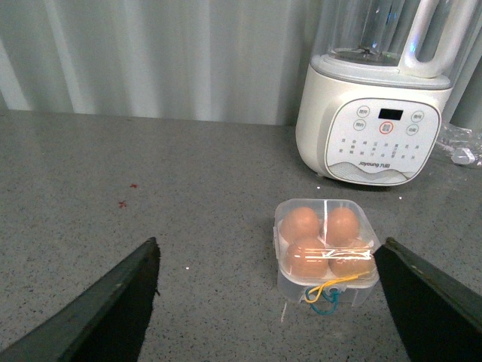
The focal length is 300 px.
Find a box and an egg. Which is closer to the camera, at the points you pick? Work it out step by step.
Box: at (310, 262), depth ≈ 27.0 cm
Egg: at (300, 224), depth ≈ 30.9 cm
Comparison: 27.0 < 30.9
Answer: box
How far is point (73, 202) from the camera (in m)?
0.415
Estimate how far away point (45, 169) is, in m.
0.490
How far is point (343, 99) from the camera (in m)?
0.401
